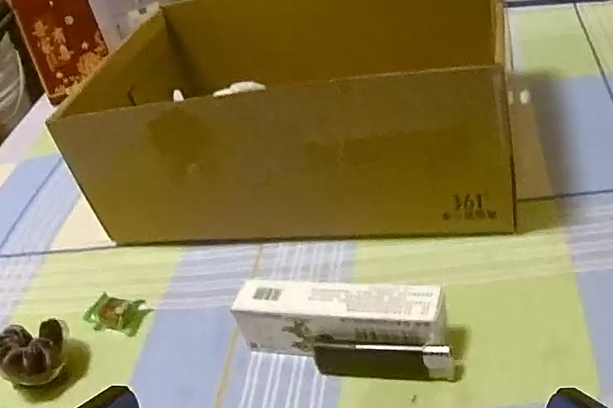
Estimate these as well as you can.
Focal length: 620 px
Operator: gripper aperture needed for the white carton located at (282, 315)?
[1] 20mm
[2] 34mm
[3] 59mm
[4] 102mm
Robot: [2] 34mm
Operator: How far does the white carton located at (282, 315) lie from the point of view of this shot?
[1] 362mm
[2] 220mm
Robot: [1] 362mm
